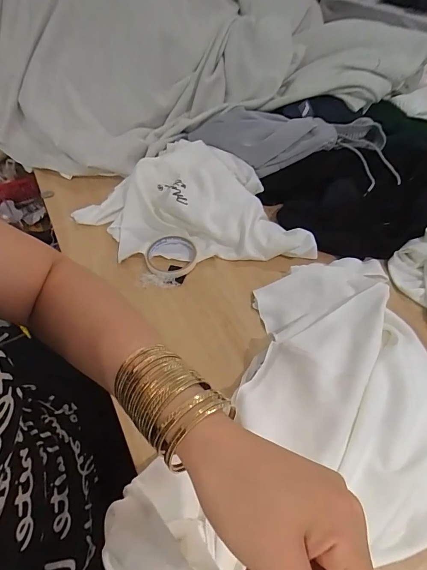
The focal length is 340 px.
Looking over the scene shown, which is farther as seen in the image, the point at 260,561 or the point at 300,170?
the point at 300,170

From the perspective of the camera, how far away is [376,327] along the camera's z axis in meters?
0.415

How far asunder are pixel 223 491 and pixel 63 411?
12.61 inches

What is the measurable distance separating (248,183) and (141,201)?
209 mm

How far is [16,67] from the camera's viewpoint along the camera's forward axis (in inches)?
32.66

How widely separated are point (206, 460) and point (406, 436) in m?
0.295

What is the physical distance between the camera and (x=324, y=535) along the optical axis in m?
0.154

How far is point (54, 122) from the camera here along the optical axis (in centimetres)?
72.3

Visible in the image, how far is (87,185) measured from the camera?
28.69 inches

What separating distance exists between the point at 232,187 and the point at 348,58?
388 mm

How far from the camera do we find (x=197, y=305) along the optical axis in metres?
0.536

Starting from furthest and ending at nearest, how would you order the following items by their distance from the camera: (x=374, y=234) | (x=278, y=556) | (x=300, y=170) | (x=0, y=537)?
(x=300, y=170)
(x=374, y=234)
(x=0, y=537)
(x=278, y=556)

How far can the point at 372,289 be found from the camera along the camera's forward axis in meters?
0.472

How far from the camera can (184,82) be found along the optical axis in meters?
0.765

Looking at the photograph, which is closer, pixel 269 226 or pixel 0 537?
pixel 0 537

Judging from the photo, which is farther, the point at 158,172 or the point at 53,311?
the point at 158,172

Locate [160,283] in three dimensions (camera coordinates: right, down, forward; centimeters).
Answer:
(-8.6, -0.3, 55.0)

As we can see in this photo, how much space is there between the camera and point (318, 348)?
0.404m

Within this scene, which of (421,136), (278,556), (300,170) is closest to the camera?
(278,556)

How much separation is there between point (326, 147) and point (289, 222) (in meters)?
0.155

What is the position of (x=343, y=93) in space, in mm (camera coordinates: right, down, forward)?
(262, -384, 689)

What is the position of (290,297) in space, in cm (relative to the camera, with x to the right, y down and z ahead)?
(11.6, 1.9, 51.3)

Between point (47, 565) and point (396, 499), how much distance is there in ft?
1.095
